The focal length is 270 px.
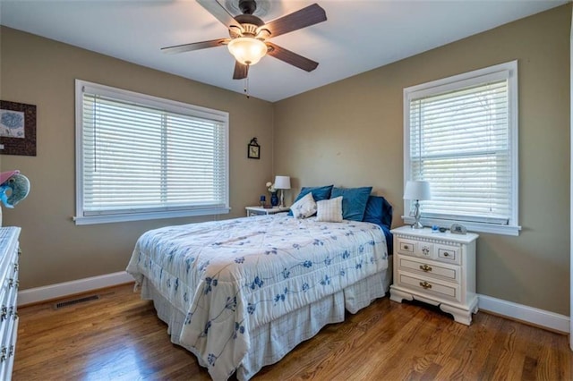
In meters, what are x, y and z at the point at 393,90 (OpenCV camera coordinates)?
(1.23, -1.15, 3.16)

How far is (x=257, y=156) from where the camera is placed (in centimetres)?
451

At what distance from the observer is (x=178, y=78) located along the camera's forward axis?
11.7ft

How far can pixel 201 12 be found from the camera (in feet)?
7.27

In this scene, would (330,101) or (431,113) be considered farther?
(330,101)

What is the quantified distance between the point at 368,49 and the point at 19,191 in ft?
10.3

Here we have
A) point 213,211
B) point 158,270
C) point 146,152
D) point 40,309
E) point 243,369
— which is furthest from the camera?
point 213,211

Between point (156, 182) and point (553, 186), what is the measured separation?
3976 mm

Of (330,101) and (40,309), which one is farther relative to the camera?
(330,101)

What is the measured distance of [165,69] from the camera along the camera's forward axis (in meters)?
3.37

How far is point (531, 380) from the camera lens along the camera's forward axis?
1624 mm

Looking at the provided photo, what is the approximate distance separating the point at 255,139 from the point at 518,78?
10.8ft

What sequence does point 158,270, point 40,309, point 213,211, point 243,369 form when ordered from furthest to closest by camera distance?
point 213,211, point 40,309, point 158,270, point 243,369

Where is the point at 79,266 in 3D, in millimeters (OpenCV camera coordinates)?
(-2201, 803, 2914)

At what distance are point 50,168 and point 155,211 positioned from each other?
1104 mm

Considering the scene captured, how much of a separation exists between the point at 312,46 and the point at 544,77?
1.99 meters

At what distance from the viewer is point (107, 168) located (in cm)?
307

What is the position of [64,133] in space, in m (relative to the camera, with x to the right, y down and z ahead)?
(-2.26, -0.58, 2.80)

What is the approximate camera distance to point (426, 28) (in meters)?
2.47

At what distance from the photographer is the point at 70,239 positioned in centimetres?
286

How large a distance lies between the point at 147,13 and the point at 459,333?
360 cm

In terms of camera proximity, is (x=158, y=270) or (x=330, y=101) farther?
(x=330, y=101)

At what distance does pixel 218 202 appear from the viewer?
160 inches
